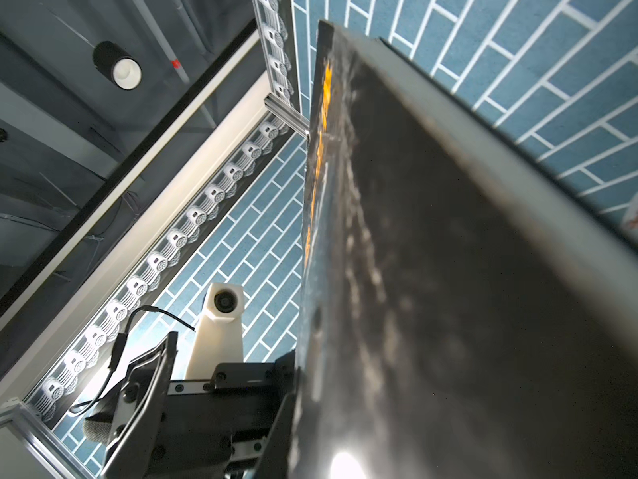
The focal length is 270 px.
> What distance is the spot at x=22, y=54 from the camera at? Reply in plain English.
The camera is 1.70 metres from the spot at x=22, y=54.
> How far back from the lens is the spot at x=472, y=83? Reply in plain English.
The camera is 0.40 metres from the spot at x=472, y=83.
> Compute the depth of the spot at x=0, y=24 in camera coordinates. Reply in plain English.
About 1.56 metres.
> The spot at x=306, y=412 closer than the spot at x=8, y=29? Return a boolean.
True
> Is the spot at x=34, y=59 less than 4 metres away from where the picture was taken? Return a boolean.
True
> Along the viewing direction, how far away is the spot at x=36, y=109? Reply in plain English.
Roughly 1.51 metres from the viewpoint.
